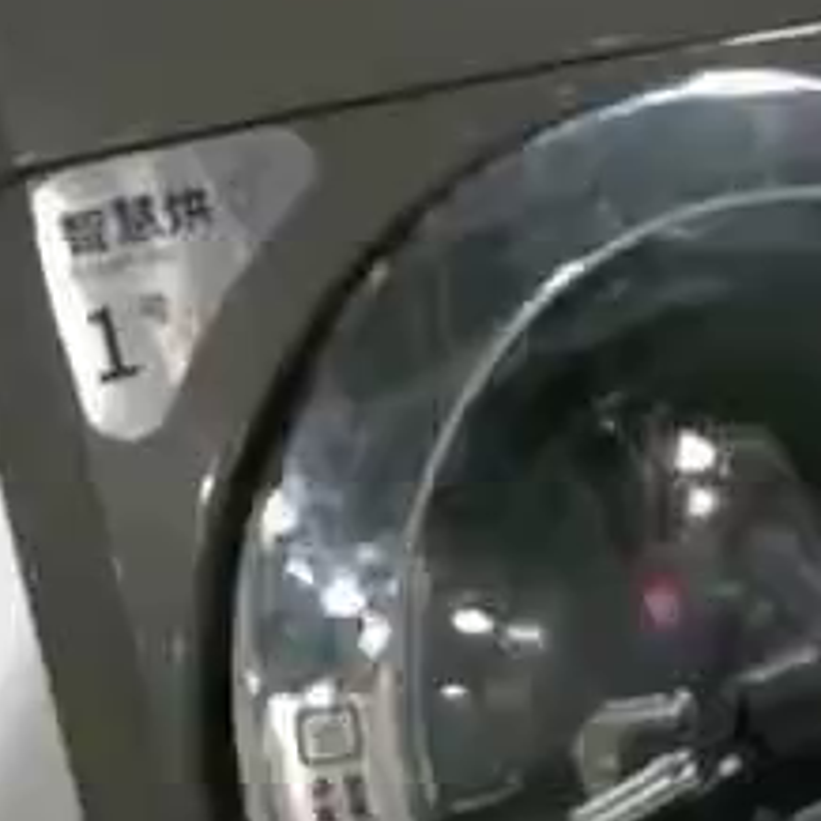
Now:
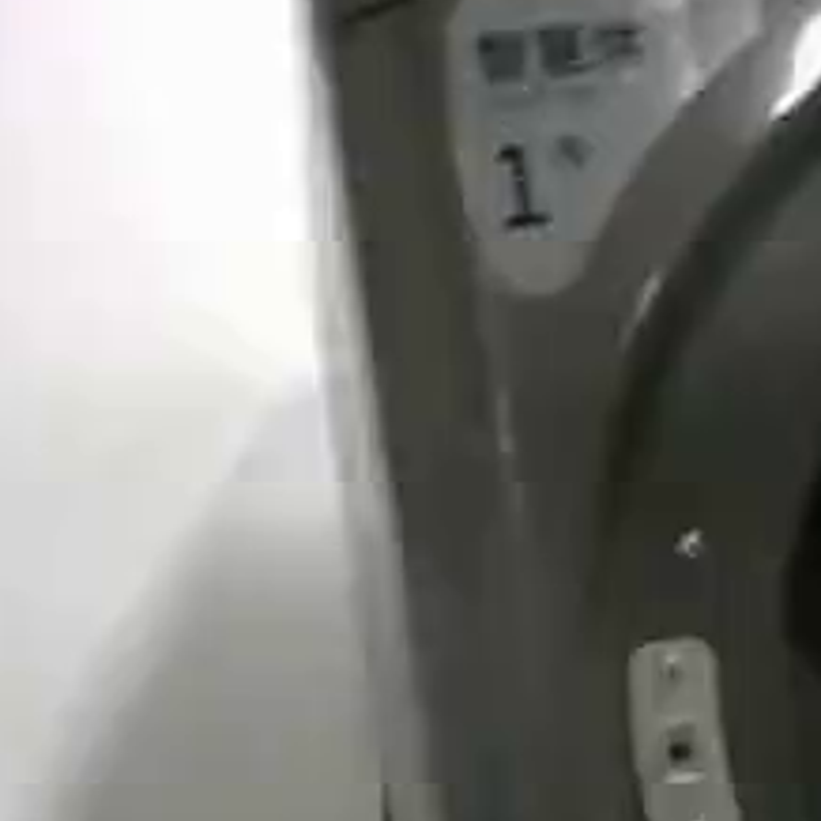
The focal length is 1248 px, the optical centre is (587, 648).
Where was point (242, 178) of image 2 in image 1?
hidden
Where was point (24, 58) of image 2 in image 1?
out of view
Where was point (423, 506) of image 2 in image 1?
[63, 634]
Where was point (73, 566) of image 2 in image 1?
out of view
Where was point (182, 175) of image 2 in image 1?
out of view
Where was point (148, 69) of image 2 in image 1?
out of view
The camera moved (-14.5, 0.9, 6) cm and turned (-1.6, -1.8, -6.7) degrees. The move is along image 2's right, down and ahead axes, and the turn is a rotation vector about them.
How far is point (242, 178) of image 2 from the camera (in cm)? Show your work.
Match in image 1: hidden, so can't triangulate
Estimated depth ≈ 136.4 cm
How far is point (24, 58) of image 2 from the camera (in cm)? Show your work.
Match in image 1: out of view, so can't triangulate
Estimated depth ≈ 132.9 cm
